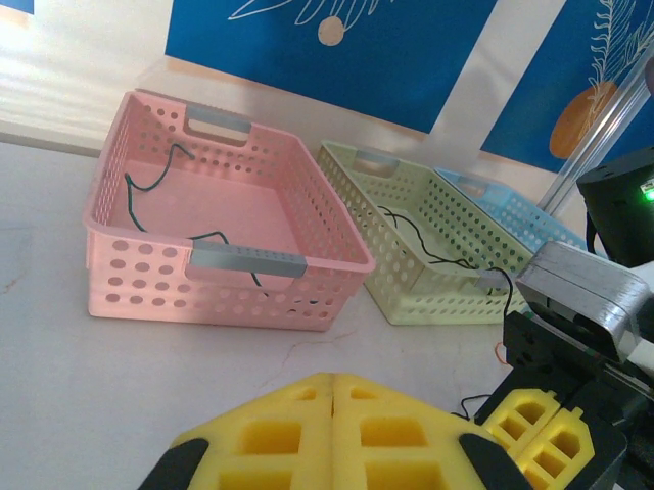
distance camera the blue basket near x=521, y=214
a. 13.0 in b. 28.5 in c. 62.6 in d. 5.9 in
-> b. 28.5 in
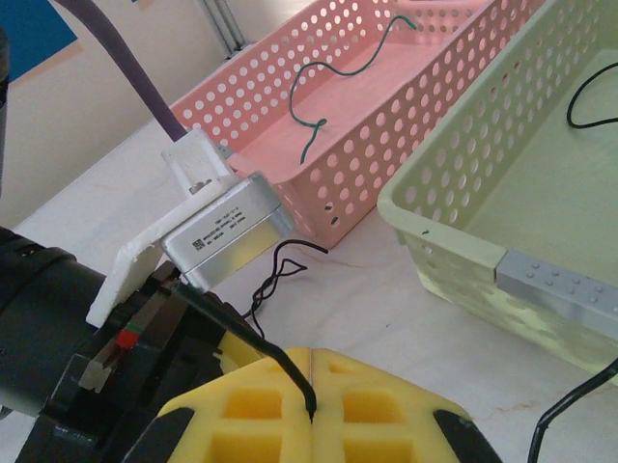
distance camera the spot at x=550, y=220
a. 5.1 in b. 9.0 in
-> b. 9.0 in
